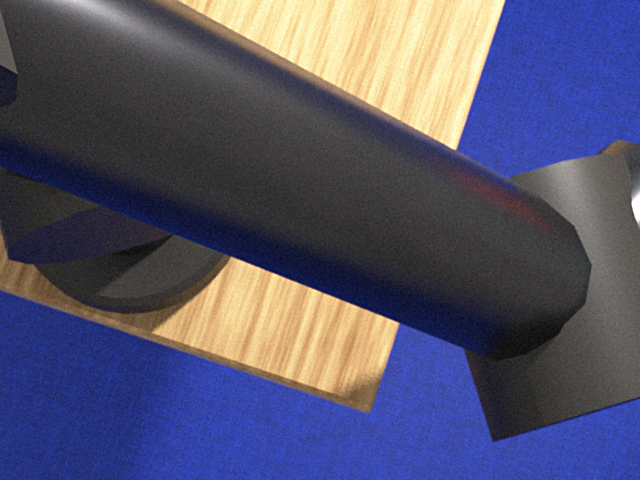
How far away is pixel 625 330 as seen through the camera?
61.4 centimetres

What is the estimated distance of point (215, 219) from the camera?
1.625 ft

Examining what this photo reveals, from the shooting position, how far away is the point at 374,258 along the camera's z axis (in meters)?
0.537

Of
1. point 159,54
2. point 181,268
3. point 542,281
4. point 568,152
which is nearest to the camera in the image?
point 159,54

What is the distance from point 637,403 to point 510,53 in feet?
1.374

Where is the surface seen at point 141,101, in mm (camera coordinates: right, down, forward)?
(-55, -42, 452)

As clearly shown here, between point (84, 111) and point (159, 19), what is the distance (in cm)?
4.1

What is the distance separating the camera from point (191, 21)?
1.561 feet

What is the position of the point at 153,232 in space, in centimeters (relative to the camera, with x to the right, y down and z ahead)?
(-7.4, -0.3, 65.3)

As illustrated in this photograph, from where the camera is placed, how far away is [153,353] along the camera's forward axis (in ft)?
5.302

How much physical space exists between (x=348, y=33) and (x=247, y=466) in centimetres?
85.4

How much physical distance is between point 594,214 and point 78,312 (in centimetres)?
30.6

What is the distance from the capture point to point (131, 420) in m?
1.602

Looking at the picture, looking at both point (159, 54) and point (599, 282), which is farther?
point (599, 282)

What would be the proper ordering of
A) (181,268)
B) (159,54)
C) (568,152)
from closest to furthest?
(159,54)
(181,268)
(568,152)

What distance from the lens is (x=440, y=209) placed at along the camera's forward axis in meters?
0.550

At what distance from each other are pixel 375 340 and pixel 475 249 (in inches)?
9.36

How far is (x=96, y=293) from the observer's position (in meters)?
0.762

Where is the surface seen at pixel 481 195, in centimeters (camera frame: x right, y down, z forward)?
(6.3, -1.7, 57.1)

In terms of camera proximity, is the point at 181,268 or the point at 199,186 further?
the point at 181,268

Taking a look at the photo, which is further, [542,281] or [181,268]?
[181,268]

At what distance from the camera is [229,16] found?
0.827m

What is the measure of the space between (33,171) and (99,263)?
30.7 cm
